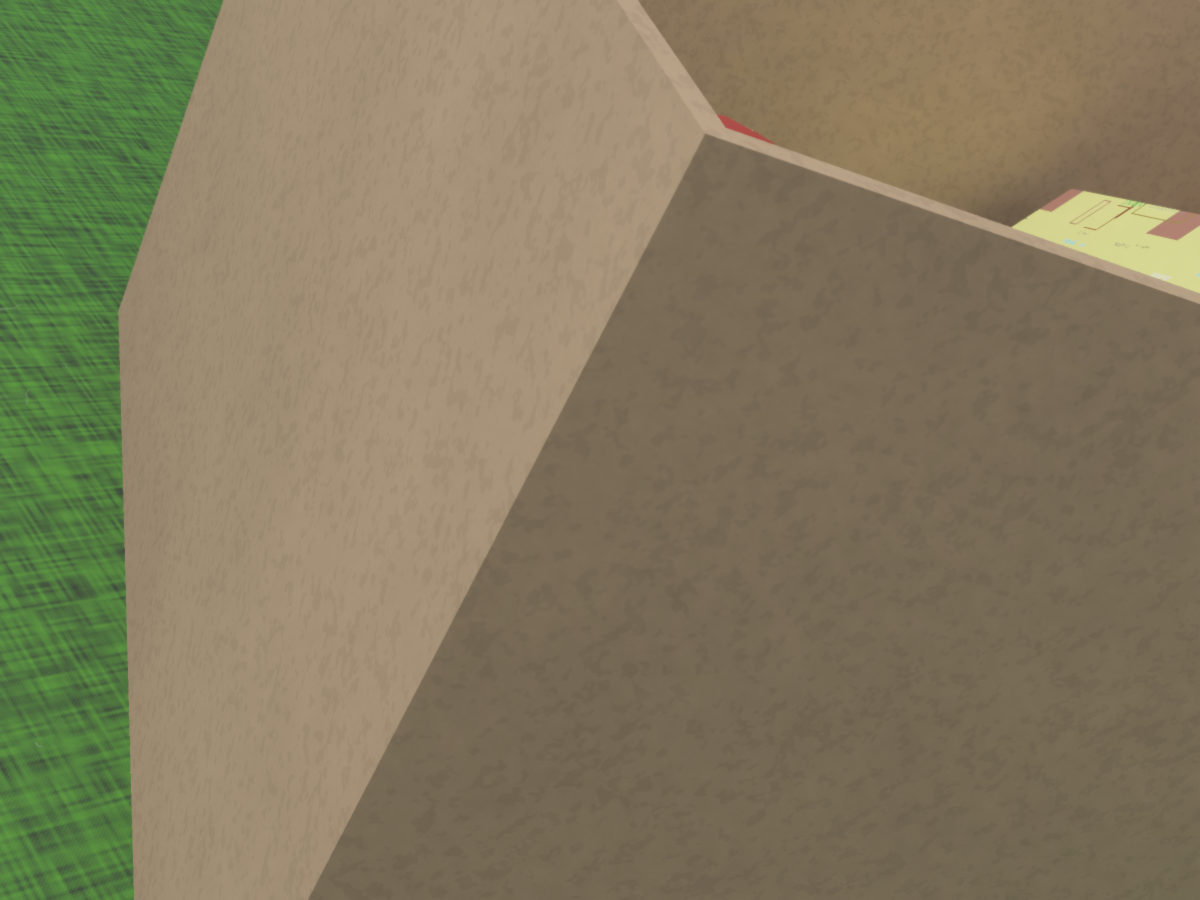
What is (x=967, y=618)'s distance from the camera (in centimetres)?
23.6

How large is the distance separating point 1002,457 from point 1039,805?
8.3 centimetres

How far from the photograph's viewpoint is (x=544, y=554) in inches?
8.16

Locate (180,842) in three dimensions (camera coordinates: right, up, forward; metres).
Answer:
(-0.082, -0.076, 0.309)

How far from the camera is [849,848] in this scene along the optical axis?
0.868ft

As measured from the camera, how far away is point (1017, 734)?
0.843 ft

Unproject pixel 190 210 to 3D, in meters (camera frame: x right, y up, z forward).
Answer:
(-0.112, 0.066, 0.434)

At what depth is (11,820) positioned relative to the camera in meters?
0.334

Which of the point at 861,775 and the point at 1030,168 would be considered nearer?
the point at 861,775

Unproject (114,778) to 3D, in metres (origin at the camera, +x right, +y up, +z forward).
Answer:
(-0.109, -0.074, 0.355)

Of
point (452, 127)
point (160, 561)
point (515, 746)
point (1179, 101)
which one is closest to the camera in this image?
point (515, 746)

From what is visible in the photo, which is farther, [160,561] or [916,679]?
[160,561]

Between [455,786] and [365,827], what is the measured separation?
1.5 centimetres

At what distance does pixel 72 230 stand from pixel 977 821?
1.264ft

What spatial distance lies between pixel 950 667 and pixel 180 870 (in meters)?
0.155

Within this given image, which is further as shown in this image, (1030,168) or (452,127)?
(1030,168)

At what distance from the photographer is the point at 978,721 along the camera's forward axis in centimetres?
25.2

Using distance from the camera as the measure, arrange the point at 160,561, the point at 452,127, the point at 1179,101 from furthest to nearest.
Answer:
the point at 1179,101 > the point at 160,561 > the point at 452,127

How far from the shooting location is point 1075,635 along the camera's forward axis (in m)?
0.245

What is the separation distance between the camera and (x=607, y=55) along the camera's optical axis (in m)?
0.203

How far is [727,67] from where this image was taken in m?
0.504

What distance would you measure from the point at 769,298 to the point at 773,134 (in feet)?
1.133

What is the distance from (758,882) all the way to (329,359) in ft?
0.388
